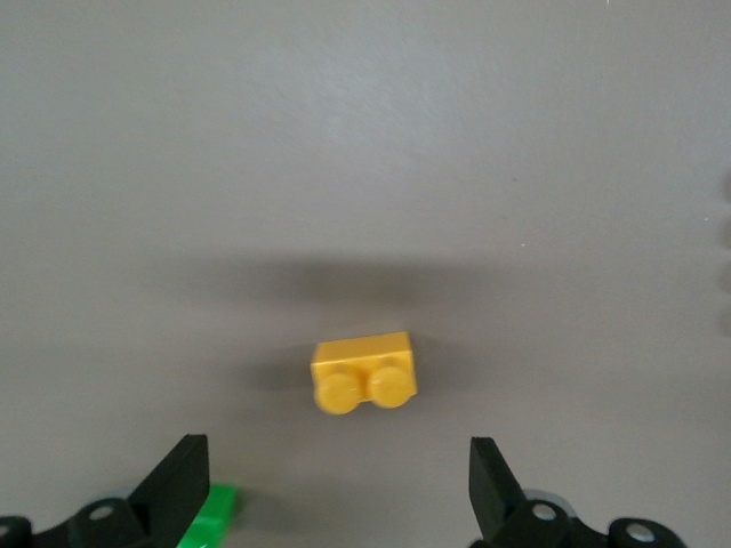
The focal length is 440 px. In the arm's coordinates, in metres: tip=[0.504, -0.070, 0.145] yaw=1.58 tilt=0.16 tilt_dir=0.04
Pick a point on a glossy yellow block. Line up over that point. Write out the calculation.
Glossy yellow block: pixel (359, 370)
Spot straight below the gripper: (352, 317)
Gap right in the picture ≈ 0.005 m
Gap up in the picture ≈ -0.020 m
Picture right, in the arm's axes = (cos(yaw), sin(yaw)) = (cos(1.58), sin(1.58)) = (-0.009, 1.000)
Picture up, in the arm's axes = (-sin(yaw), cos(yaw)) = (-1.000, -0.009)
Move = gap right × picture right + gap up × picture up = 0.005 × (-0.009, 1.000) + (-0.020) × (-1.000, -0.009) = (0.020, 0.005) m
Goal = tip + move = (0.504, -0.070) + (0.020, 0.005) = (0.524, -0.065) m
Distance to move = √(0.020² + 0.005²) = 0.021 m
Lined up already (within 0.02 m)? 0.021 ≥ 0.02, so no
